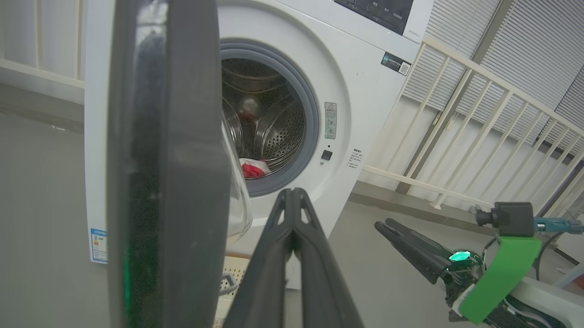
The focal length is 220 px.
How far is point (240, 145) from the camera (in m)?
0.83
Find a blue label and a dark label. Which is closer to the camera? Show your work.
Blue label: at (98, 245), depth ≈ 52.9 cm
Dark label: at (395, 62), depth ≈ 44.1 cm
Compare the depths: 44.1 < 52.9
Answer: dark label
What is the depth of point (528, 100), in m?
1.50
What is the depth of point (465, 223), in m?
1.74
